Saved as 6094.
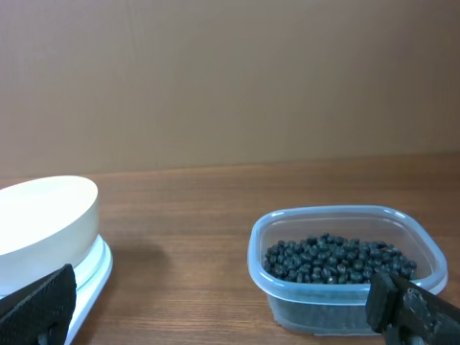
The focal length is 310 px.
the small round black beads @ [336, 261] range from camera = 0.281 m
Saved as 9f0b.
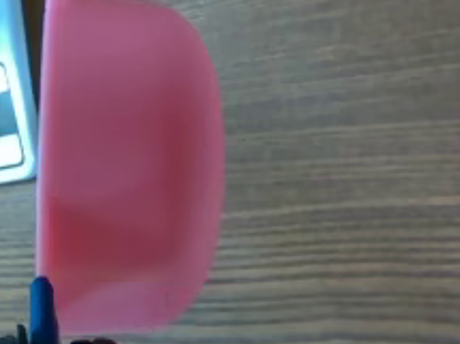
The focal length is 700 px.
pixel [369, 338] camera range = 0.302 m
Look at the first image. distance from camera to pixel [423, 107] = 0.565 m
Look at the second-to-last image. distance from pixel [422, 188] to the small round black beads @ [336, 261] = 0.299 m
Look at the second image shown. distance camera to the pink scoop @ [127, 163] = 0.115 m
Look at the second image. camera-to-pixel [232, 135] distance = 0.319 m
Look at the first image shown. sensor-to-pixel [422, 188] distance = 0.489 m
